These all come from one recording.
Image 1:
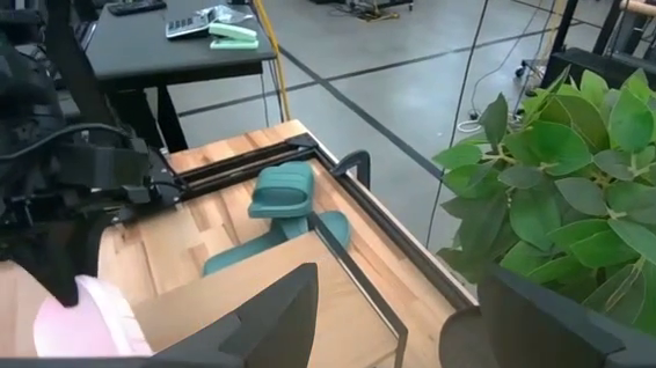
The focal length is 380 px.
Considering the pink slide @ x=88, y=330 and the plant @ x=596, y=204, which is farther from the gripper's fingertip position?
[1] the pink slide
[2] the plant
[1]
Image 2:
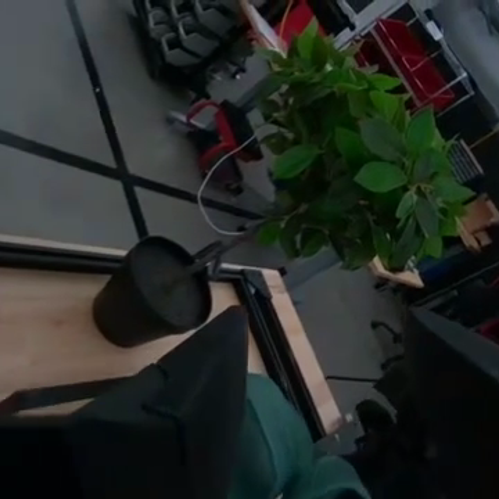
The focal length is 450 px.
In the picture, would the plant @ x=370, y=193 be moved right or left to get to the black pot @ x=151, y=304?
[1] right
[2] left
[2]
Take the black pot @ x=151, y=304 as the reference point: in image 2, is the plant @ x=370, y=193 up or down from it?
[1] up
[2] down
[1]
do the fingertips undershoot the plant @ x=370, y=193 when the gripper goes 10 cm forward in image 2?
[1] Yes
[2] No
[1]
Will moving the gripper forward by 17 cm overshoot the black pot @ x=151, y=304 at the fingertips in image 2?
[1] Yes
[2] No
[2]
